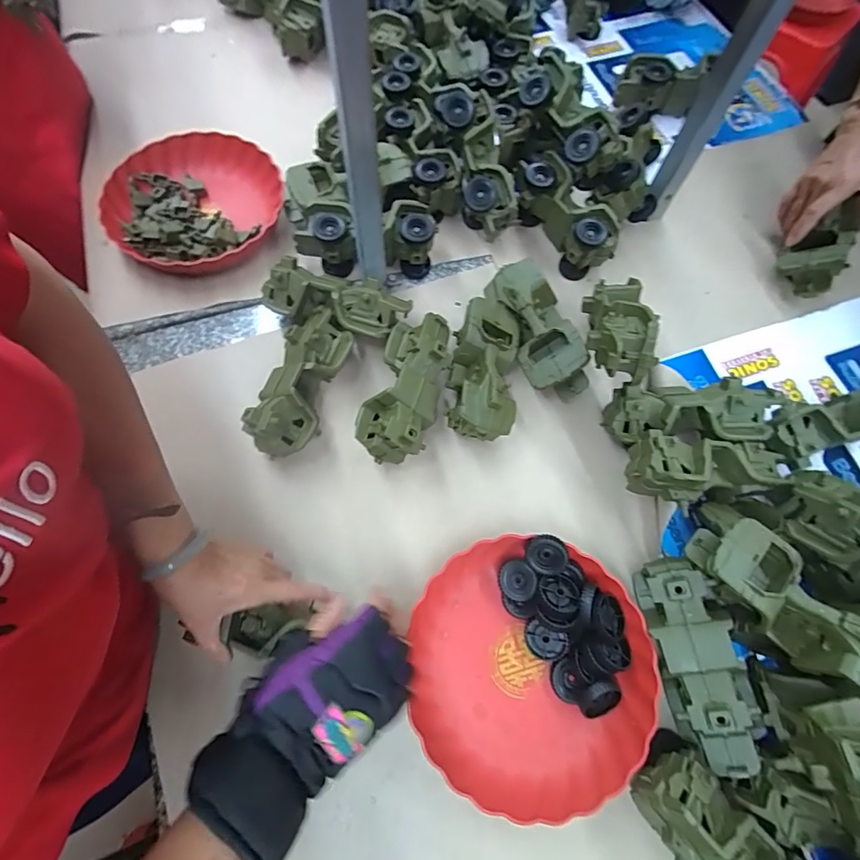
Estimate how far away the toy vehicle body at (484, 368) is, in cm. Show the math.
Endpoints: (487, 297), (479, 439)
Real span ~ 17.5 cm
Span in pixels = sqrt((487 - 479)**2 + (439 - 297)**2) = 142 px
Focal length ~ 460 px
Distance = focal length * real span / span in pixels = 460 * 17.5 / 142 = 56.7 cm
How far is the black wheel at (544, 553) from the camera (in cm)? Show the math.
Endpoints: (524, 555), (568, 555)
Real span ~ 4.6 cm
Span in pixels = 568 - 524 = 44 px
Distance = focal length * real span / span in pixels = 460 * 4.6 / 44 = 48.1 cm
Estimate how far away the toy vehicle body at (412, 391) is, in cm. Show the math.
Endpoints: (437, 315), (377, 463)
Real span ~ 19.2 cm
Span in pixels = sqrt((437 - 377)**2 + (463 - 315)**2) = 160 px
Distance = focal length * real span / span in pixels = 460 * 19.2 / 160 = 55.2 cm
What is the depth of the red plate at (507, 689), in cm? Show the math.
Endpoints: (524, 537), (524, 825)
Real span ~ 29.1 cm
Span in pixels = 825 - 537 = 288 px
Distance = focal length * real span / span in pixels = 460 * 29.1 / 288 = 46.5 cm
